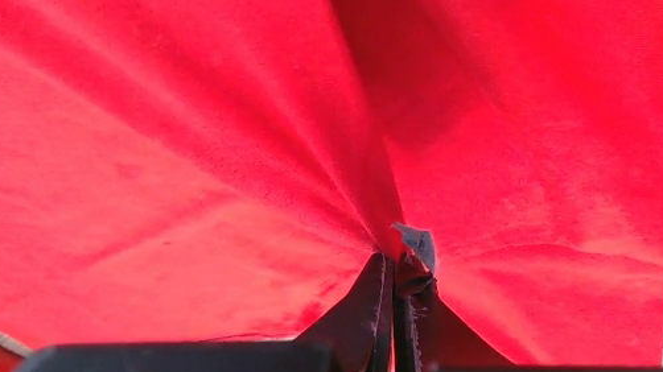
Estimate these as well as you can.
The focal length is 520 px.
[request] Is the red fabric located at (242, 75) sitting left or right of the fingertips? Tell me briefly.
[reply] Left, no doubt.
[request] How far past the fingertips, in the pointing direction, is the red fabric located at (242, 75) (m)? Tell me briefly.
[reply] Approx. 0.052 m.
